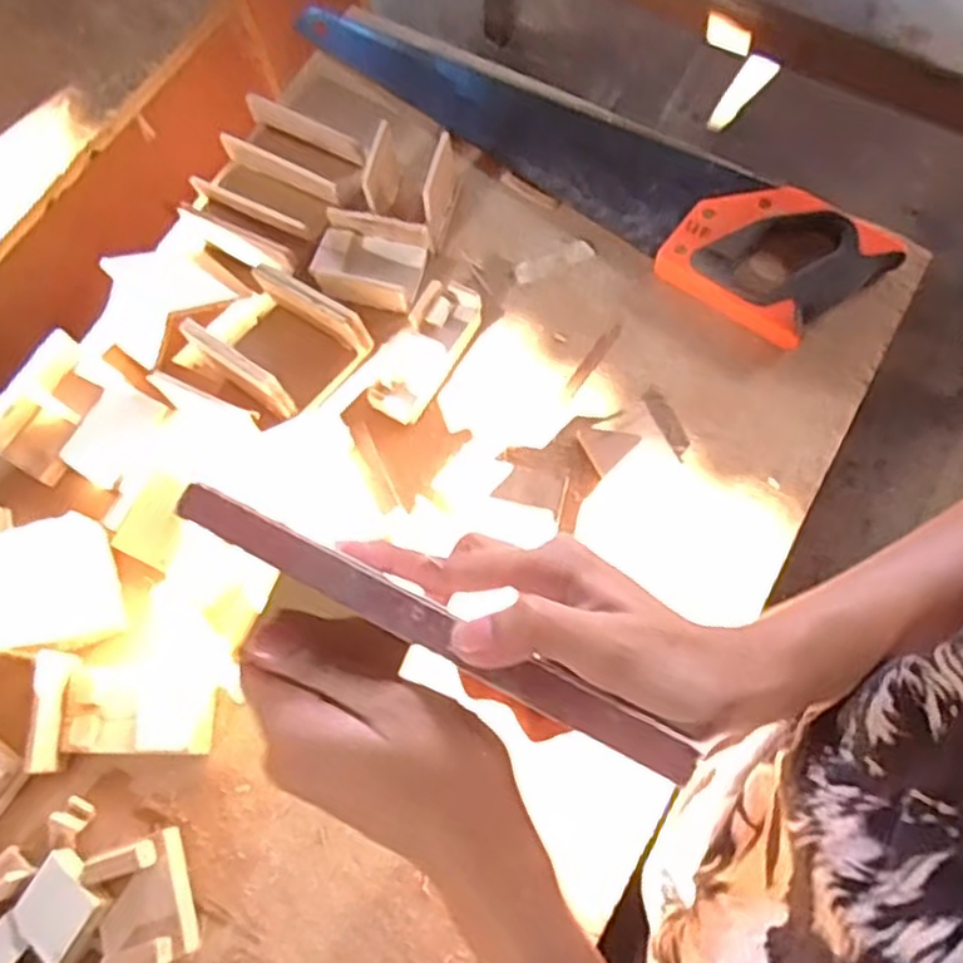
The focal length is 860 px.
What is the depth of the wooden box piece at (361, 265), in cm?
64.9
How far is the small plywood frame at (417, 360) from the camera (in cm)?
62.3
